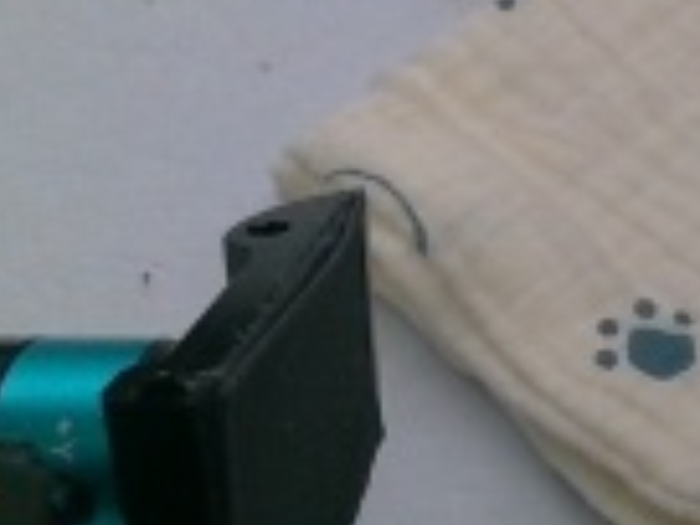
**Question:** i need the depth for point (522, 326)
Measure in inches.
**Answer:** It's 6.3 inches away.

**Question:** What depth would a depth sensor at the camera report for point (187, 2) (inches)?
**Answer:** 8.8 inches or so.

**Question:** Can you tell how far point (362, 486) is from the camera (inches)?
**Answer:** The camera is 4.0 inches from point (362, 486).

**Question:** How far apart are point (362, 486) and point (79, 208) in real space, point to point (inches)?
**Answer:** I'd say 4.3 inches.

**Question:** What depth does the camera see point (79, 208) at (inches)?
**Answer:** Around 7.7 inches.

